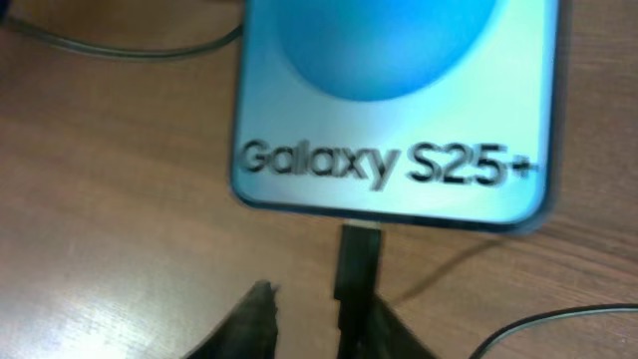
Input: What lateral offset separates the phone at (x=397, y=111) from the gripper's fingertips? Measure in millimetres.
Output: 19 millimetres to the right.
